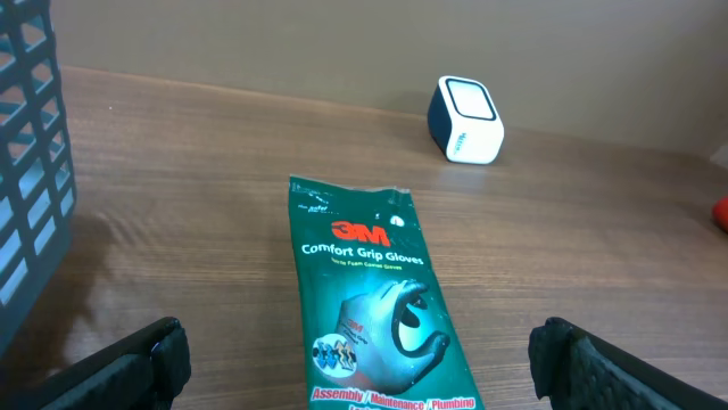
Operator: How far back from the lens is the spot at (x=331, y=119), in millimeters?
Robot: Estimated at 567 millimeters.
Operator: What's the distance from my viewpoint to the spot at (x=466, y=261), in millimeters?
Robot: It's roughly 386 millimeters from the lens.
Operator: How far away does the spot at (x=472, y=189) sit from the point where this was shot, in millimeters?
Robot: Its depth is about 502 millimeters.
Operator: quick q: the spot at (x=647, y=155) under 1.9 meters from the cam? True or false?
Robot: True
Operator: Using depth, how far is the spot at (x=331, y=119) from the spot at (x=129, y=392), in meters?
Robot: Just about 0.522 meters.
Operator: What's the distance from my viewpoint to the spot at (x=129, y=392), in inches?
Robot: Roughly 2.9 inches from the viewpoint.
